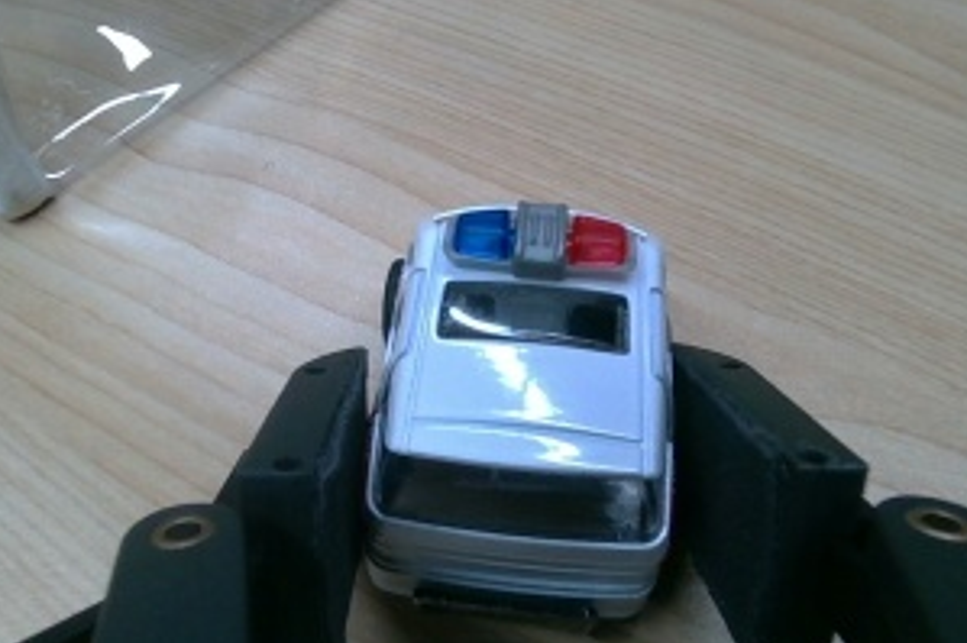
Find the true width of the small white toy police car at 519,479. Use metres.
Around 0.033 metres, I'd say.
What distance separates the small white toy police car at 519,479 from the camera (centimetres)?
Roughly 7.6 centimetres.
